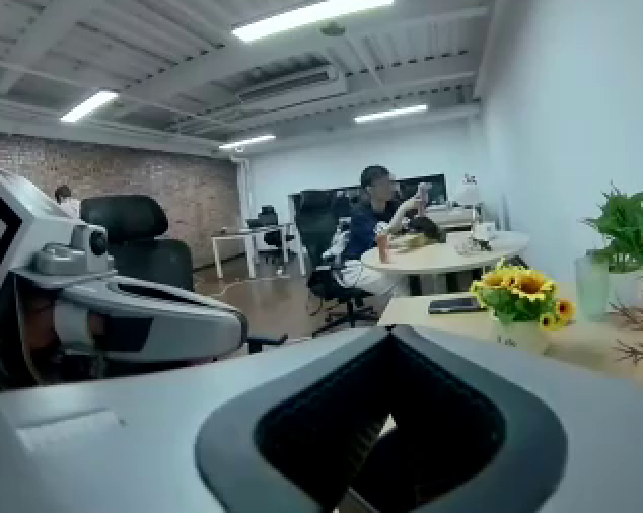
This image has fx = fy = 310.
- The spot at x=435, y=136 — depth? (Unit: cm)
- approx. 412.6 cm
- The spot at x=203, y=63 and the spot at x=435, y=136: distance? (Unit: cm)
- approx. 334.2 cm
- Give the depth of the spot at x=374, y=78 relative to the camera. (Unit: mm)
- approx. 3617 mm
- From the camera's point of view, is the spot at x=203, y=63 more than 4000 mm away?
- no
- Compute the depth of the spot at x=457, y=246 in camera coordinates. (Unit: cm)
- approx. 145.0 cm
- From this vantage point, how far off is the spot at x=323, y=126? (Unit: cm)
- approx. 467.7 cm
